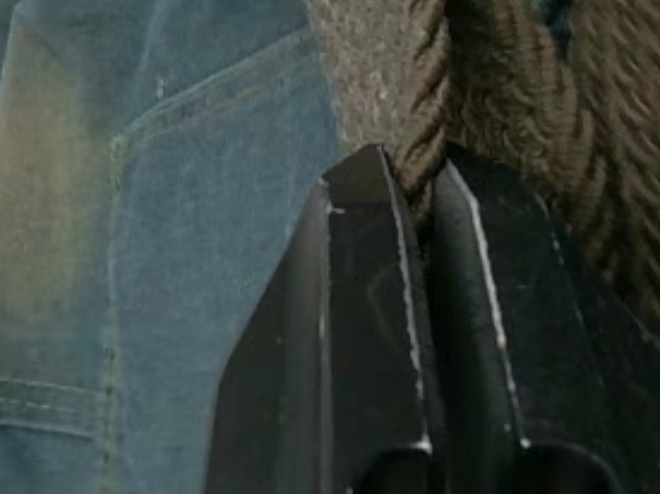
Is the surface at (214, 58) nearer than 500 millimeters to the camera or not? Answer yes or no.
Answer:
yes
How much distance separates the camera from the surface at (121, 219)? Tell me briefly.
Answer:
Estimated at 263 millimeters.
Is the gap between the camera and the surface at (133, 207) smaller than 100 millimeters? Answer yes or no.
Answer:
no
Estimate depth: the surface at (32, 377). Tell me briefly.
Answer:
That's 294 millimeters.
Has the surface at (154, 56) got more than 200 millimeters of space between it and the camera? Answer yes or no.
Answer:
yes
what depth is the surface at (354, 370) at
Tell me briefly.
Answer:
Close to 65 millimeters.
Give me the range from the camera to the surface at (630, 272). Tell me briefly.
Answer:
Close to 98 millimeters.
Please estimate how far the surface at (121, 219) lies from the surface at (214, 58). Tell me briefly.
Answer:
Around 58 millimeters, point to point.
